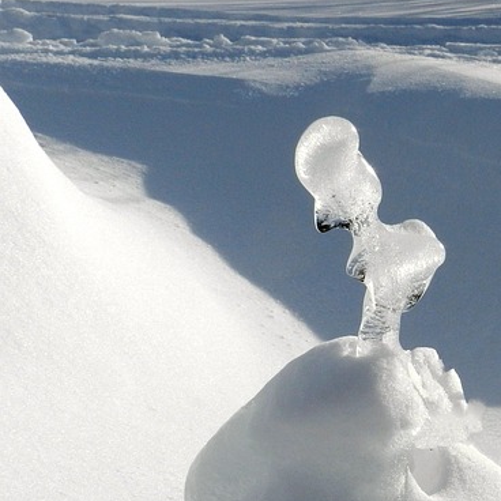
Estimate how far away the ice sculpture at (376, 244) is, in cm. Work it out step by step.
Opposite edges: (311, 122), (397, 341)
Actual size ≈ 34.6 cm
Apparent size = √((397 - 311)² + (341 - 122)²) = 235 px
Focal length ≈ 2710 px
Distance from the camera = focal length · actual size / apparent size = 2710 · 34.6 / 235 = 399.0 cm
